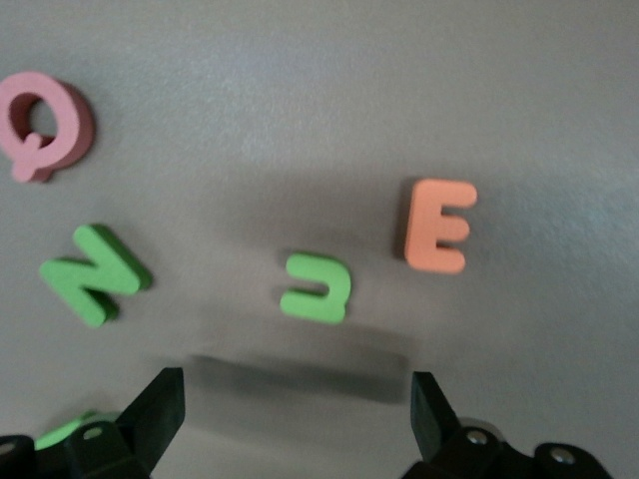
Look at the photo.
Can you measure the surface at (105, 49) to the green U-shaped letter at (336, 290)?
Answer:
About 4.7 inches.
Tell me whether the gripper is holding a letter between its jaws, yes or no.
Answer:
No, it isn't
In this picture, how far from the camera is the green U-shaped letter at (336, 290)?
Answer:
About 5.5 inches.
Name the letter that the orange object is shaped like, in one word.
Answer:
E
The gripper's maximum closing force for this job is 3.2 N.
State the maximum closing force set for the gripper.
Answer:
3.2 N
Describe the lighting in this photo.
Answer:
The lighting is dim and fairly soft, with faint shadows beside the objects.
